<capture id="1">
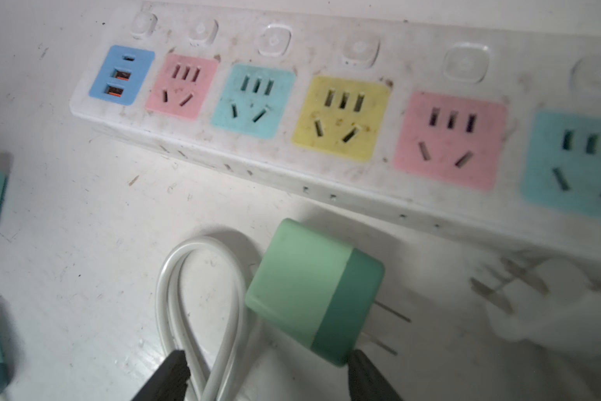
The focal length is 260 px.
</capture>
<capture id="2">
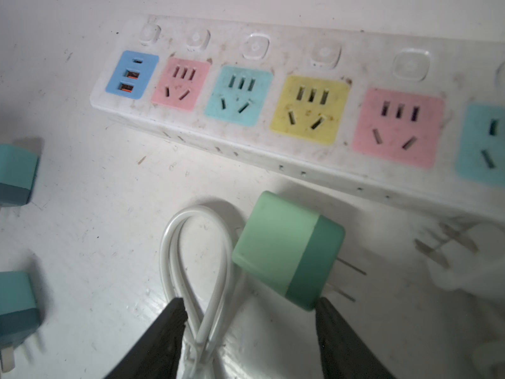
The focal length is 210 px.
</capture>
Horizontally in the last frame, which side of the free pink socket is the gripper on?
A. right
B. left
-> B
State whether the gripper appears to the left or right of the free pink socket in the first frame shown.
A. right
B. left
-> B
